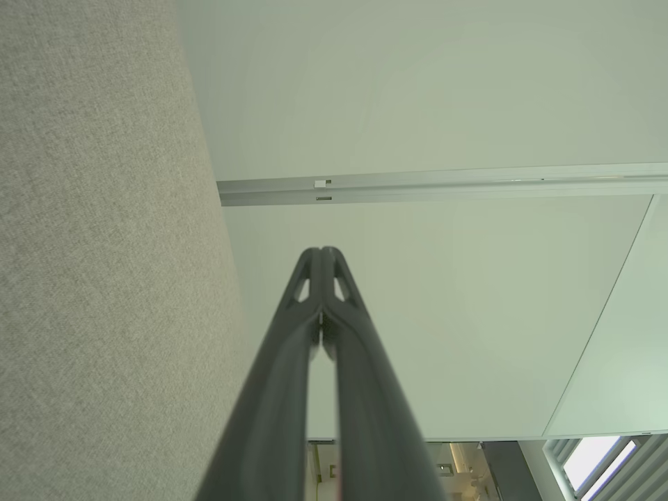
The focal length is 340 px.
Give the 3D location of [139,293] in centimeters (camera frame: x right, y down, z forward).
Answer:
(-13.1, 2.9, 22.0)

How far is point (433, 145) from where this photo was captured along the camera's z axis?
0.646m

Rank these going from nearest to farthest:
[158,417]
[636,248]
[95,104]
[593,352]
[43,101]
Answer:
[43,101] < [95,104] < [158,417] < [636,248] < [593,352]

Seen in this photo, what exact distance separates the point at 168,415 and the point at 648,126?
2.856 ft

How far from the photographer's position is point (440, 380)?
1.036 metres

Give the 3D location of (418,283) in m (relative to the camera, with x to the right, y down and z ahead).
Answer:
(0.203, 0.082, 0.843)

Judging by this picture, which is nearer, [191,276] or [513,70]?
[191,276]

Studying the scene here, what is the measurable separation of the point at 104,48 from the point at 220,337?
0.282m

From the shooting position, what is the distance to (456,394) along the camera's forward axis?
1.067 m

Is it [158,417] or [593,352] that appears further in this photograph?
[593,352]

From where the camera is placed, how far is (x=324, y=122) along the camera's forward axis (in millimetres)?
619

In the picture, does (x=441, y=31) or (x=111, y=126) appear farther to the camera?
(x=441, y=31)

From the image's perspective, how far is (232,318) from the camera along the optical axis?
416mm

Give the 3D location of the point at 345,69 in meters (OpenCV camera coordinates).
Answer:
(0.020, -0.306, 0.570)

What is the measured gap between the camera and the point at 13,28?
0.127 meters

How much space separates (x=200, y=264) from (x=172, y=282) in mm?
62

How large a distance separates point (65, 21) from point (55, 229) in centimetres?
10.8

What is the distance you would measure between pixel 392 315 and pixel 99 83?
0.815 metres

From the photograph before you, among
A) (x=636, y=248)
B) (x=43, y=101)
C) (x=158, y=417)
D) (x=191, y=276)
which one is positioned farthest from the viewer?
(x=636, y=248)

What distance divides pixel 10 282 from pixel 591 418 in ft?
4.888

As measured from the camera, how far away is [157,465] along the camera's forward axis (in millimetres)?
235

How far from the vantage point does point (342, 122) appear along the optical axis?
24.34 inches

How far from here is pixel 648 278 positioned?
0.839 m
